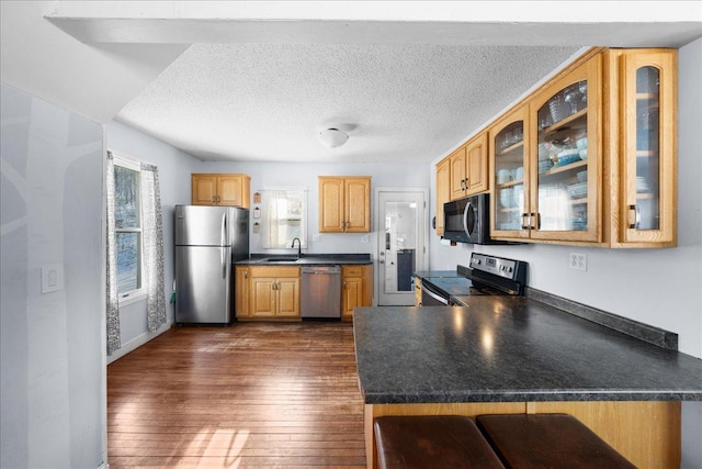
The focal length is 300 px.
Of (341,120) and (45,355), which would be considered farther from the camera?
(341,120)

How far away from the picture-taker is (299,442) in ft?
6.00

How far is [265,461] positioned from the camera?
5.50ft

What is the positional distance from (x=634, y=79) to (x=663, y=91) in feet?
0.38

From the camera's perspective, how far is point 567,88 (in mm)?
1415

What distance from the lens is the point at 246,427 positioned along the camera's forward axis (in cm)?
195

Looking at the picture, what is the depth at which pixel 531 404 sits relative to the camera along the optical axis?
102 cm

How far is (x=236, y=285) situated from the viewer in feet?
13.4

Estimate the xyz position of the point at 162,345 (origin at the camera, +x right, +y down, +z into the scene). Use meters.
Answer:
(-2.10, 1.24, 3.30)

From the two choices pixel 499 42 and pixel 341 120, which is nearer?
pixel 499 42

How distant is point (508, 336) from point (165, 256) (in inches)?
154

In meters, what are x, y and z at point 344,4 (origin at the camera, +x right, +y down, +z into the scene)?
(-0.02, -0.73, 0.94)

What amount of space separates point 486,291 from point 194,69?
266cm

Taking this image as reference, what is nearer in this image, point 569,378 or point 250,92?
point 569,378

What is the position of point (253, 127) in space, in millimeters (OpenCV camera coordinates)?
(-1004, -1100, 3055)

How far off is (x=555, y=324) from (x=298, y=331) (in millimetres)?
2952

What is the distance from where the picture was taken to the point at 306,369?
2.74 metres

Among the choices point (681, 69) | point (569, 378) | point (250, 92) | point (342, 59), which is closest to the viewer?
point (569, 378)

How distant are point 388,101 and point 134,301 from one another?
334 centimetres

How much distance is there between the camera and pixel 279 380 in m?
2.54

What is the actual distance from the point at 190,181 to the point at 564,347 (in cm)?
463

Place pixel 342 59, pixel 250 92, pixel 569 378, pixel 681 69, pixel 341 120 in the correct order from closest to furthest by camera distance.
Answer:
pixel 569 378 < pixel 681 69 < pixel 342 59 < pixel 250 92 < pixel 341 120

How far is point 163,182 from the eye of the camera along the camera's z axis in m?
3.71
